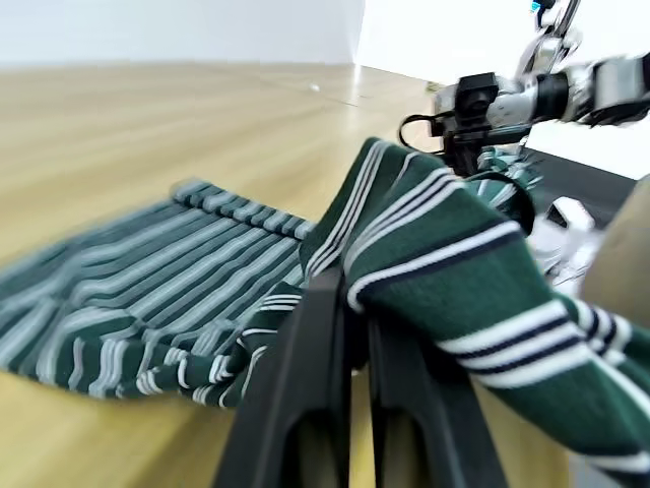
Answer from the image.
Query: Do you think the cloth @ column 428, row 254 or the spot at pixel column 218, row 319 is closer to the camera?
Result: The cloth @ column 428, row 254
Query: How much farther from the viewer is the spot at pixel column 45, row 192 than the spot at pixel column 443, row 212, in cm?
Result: 21.9cm
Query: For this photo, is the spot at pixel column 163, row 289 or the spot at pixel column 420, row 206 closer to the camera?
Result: The spot at pixel column 420, row 206
